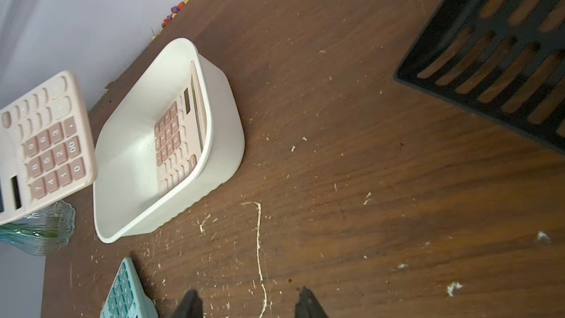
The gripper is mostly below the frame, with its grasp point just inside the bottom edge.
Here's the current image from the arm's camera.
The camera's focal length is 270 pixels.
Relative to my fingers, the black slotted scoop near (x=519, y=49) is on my right.
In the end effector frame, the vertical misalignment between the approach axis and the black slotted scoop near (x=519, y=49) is 6.8 cm up.
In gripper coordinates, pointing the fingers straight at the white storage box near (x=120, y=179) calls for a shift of 18.7 cm left and 11.9 cm down.
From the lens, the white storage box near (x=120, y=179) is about 39.4 cm away.
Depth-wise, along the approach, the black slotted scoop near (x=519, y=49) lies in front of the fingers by 10.9 cm.
